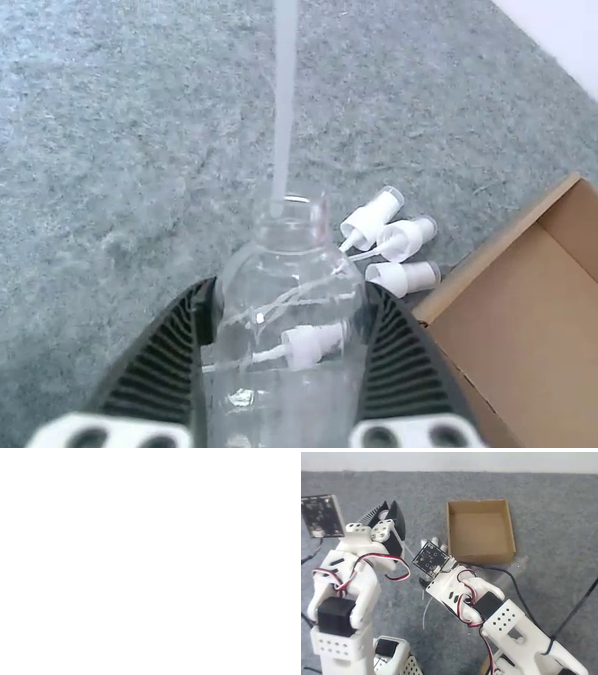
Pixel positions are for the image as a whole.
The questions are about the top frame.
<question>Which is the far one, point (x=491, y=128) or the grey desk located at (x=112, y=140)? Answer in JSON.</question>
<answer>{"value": "point (x=491, y=128)"}</answer>
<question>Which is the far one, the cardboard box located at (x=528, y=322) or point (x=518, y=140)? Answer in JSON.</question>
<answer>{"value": "point (x=518, y=140)"}</answer>
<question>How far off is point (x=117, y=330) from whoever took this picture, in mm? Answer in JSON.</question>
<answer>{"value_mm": 220}</answer>
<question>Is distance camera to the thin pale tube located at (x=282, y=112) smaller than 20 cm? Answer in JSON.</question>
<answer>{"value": false}</answer>
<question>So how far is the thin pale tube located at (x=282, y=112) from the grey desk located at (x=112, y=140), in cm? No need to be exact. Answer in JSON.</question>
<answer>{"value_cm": 11}</answer>
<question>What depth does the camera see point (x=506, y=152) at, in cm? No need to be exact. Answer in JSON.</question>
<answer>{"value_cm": 32}</answer>
